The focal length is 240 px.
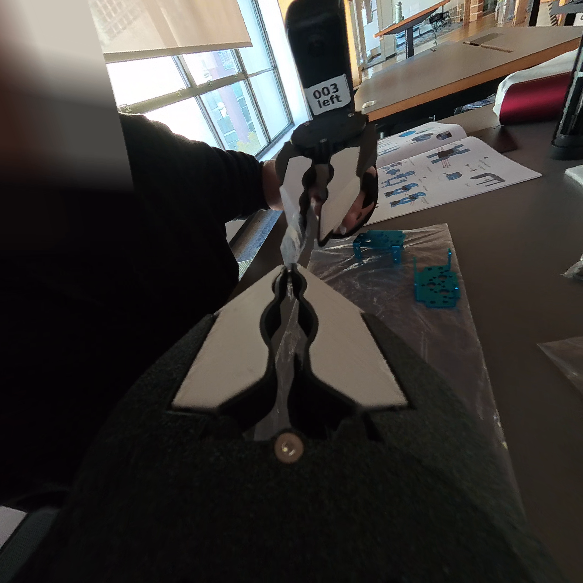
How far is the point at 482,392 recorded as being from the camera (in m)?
0.17

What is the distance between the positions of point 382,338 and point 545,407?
0.505ft

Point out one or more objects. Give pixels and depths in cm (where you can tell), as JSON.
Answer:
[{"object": "plastic sheet", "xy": [441, 347], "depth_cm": 20.1}, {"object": "open manual", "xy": [441, 170], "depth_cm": 41.5}, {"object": "dark table", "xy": [520, 252], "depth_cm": 24.1}, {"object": "small clear plastic bag", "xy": [291, 243]}]

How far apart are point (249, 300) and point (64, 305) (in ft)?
0.81

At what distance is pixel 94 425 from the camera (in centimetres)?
25.6

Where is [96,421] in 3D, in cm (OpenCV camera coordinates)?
(-20.4, 13.6, 25.6)

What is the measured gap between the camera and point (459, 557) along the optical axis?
0.04m

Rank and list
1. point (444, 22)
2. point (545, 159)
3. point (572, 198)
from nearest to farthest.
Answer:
point (572, 198), point (545, 159), point (444, 22)

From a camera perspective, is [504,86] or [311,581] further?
[504,86]

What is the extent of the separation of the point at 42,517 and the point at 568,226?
69.5 centimetres

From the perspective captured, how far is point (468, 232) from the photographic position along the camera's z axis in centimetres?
28.8

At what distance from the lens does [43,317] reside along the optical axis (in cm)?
22.7

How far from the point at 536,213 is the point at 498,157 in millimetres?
174

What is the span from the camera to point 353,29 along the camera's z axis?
426.5 cm

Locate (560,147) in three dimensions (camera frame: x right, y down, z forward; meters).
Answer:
(0.351, -0.188, 0.319)

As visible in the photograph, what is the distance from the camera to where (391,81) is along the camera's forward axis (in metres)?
1.31

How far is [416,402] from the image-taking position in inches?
2.53

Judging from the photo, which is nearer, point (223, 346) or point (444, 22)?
point (223, 346)
